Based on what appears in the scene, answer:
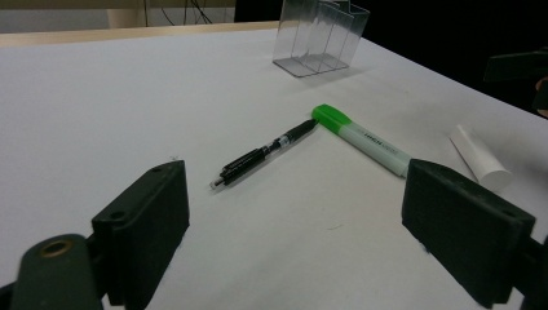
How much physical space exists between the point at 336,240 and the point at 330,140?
0.123 m

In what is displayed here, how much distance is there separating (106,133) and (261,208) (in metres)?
0.147

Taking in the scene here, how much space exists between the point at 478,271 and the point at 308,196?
15.6 centimetres

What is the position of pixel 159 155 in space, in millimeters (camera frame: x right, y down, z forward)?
(-93, 0, 228)

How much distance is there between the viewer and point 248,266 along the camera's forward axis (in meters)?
0.172

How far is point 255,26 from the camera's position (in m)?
0.615

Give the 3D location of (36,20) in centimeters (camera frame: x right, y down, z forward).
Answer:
(-150.0, -85.6, 176.3)

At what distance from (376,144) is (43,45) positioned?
39.3cm

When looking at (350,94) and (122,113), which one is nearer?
(122,113)

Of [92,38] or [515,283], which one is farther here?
[92,38]

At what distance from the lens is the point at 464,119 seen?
397mm

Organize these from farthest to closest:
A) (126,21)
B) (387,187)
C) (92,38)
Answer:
(126,21), (92,38), (387,187)

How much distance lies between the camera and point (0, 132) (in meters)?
0.213

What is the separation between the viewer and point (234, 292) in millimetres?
158

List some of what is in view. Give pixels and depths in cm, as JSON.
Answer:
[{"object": "pen", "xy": [265, 154], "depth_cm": 24.4}]

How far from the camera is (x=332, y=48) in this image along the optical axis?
0.412 metres

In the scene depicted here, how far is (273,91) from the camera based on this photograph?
0.352 m

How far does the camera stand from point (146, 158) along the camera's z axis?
8.78 inches
